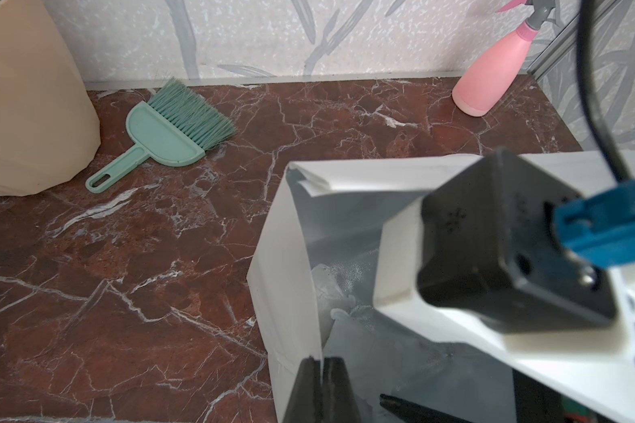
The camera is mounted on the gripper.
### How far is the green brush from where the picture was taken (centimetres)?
Roughly 39.3 cm from the viewpoint.

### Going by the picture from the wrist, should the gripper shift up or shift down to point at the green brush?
It's up.

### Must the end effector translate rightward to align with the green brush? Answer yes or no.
no

